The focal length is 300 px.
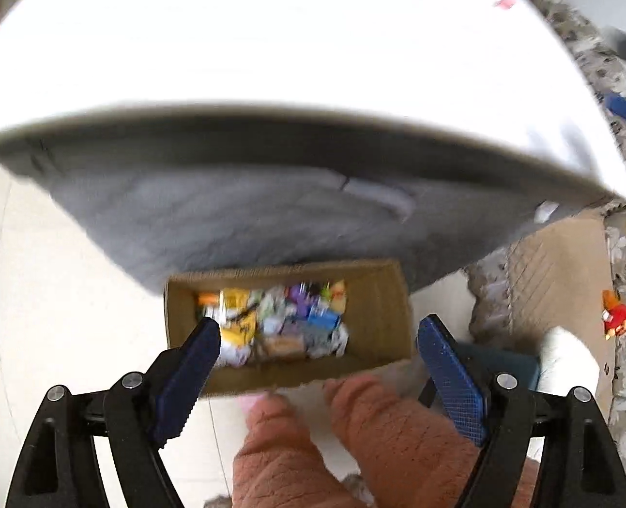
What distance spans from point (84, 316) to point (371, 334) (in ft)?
2.551

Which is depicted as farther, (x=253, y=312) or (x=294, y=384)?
(x=253, y=312)

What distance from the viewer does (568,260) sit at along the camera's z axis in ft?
2.153

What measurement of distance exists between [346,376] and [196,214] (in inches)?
13.33

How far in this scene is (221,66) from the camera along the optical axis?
10.7cm

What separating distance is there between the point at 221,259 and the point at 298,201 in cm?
24.8

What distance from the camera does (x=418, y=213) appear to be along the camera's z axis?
0.315 metres

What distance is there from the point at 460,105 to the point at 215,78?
0.432 feet

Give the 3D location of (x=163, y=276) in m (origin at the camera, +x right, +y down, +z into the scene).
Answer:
(-0.262, 0.040, 0.478)

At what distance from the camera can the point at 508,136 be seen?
0.492 feet

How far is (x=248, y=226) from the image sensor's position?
321 mm

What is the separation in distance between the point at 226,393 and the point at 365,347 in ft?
1.181

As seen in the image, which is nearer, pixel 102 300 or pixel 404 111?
pixel 404 111

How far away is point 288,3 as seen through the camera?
126mm

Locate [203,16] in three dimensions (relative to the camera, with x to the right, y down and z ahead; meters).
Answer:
(-0.058, -0.122, 0.110)

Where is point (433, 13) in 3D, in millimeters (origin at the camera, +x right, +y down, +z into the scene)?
(95, -192, 165)

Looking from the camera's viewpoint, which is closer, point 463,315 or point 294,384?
point 294,384

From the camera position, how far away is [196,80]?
4.04 inches

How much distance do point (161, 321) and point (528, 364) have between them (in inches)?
35.79

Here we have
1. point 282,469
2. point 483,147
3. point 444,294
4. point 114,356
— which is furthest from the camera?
point 444,294

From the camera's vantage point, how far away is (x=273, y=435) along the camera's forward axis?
507 millimetres

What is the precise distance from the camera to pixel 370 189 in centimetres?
22.0

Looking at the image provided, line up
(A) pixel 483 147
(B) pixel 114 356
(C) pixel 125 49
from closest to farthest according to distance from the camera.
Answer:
(C) pixel 125 49 < (A) pixel 483 147 < (B) pixel 114 356
